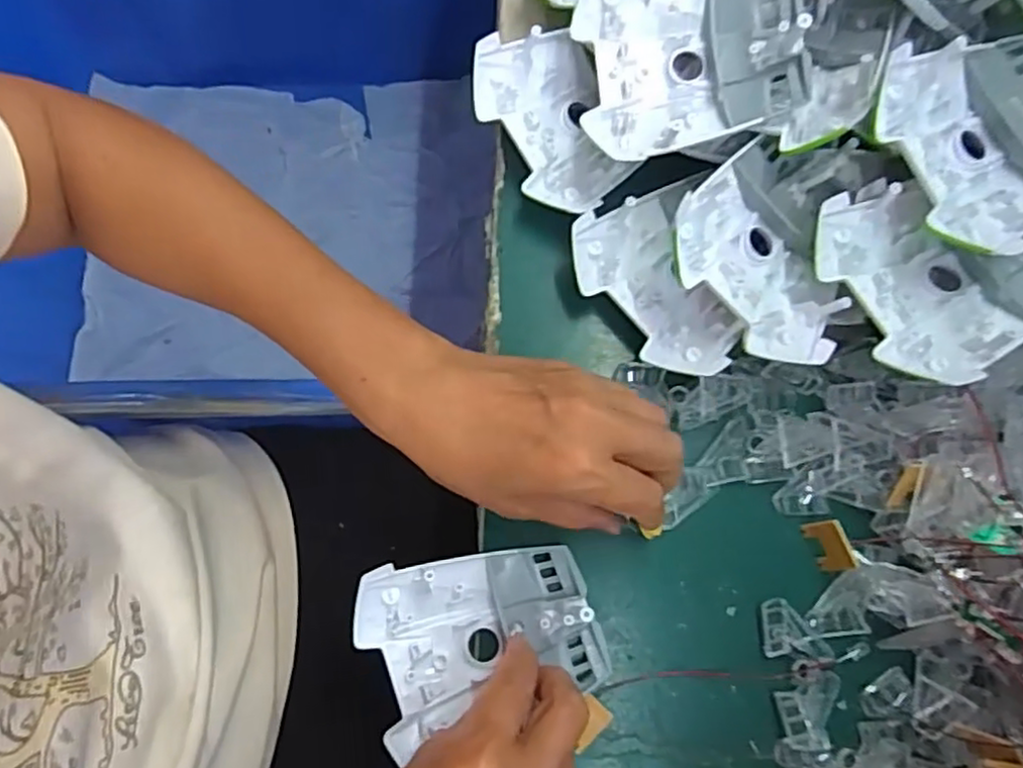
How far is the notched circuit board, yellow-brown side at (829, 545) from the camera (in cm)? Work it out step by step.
Edge pixels: (818, 521), (842, 571)
Real size ≈ 2.8 cm
Size in pixels = √((842 − 818)² + (571 − 521)²) = 55 px
Focal length ≈ 690 px
Distance = focal length × real size / size in pixels = 690 × 2.8 / 55 = 35.1 cm
